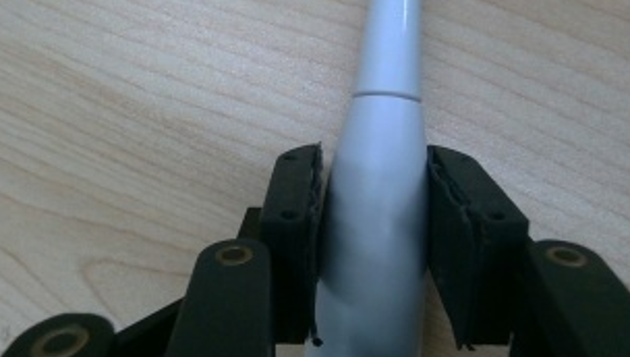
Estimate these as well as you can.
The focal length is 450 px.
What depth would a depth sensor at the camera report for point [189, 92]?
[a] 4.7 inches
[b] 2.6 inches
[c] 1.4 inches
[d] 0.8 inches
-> a
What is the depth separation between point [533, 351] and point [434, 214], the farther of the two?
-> 0.8 inches
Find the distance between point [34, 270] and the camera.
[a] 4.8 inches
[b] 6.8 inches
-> a
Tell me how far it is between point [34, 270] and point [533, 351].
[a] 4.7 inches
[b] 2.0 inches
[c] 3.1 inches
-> a
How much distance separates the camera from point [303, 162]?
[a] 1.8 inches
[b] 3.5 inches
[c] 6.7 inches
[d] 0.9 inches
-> b
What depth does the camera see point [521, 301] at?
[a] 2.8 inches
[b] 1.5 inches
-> a
